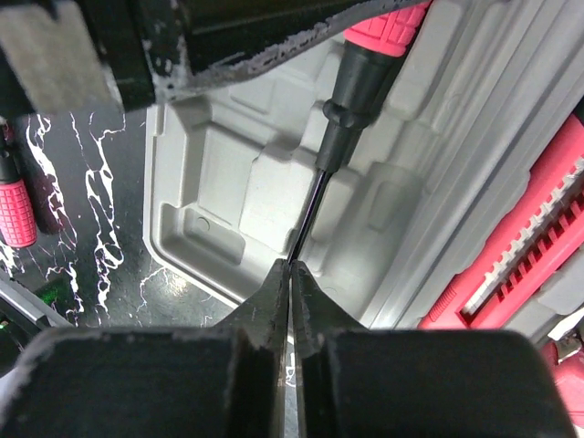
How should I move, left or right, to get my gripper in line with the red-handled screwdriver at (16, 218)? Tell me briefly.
My answer: left.
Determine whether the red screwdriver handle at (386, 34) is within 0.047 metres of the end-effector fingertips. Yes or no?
No
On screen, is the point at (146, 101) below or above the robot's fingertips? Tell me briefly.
In the photo, the point at (146, 101) is above the robot's fingertips.
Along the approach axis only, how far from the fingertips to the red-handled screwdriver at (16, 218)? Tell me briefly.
Around 0.091 metres to go.
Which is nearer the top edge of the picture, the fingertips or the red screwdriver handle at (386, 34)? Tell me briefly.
The red screwdriver handle at (386, 34) is nearer the top of the picture than the fingertips.
